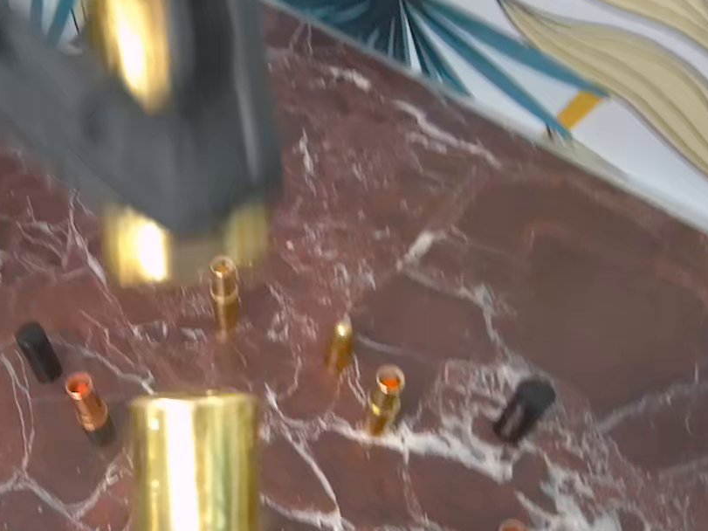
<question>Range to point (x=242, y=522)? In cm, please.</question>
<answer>Maybe 6.8 centimetres.</answer>
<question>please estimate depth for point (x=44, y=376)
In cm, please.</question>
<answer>Close to 38.1 centimetres.</answer>
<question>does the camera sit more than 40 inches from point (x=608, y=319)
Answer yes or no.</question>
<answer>no</answer>
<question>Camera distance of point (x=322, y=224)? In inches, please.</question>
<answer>20.4 inches or so.</answer>
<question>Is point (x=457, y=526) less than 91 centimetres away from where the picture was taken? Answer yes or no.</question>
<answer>yes</answer>
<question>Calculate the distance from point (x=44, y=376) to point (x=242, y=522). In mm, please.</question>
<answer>My estimate is 379 millimetres.</answer>
